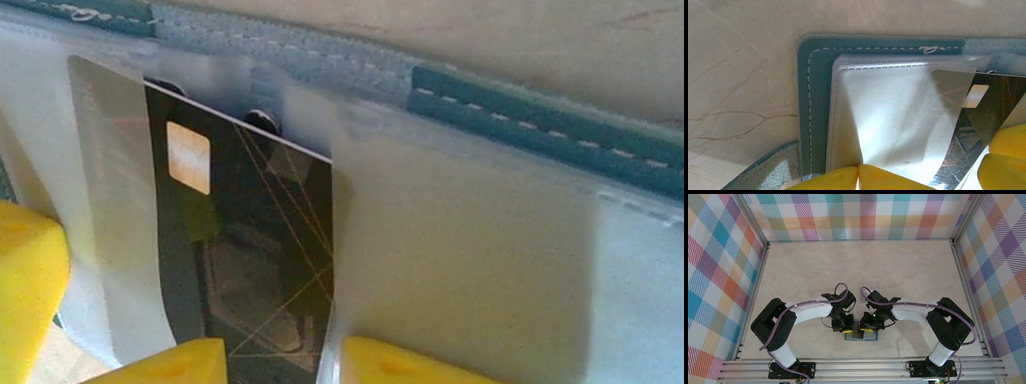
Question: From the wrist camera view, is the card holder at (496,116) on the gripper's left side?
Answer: no

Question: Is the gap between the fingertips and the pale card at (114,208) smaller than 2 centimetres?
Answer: no

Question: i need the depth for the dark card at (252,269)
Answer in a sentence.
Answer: From the look of it, the dark card at (252,269) is 9.4 centimetres from the camera.

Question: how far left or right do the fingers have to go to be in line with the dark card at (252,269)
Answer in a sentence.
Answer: Measured sideways from the fingers, the position of the dark card at (252,269) is 0.5 centimetres left.

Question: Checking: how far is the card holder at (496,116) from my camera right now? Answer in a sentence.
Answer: Measured from the camera, the card holder at (496,116) is 6.6 centimetres away.

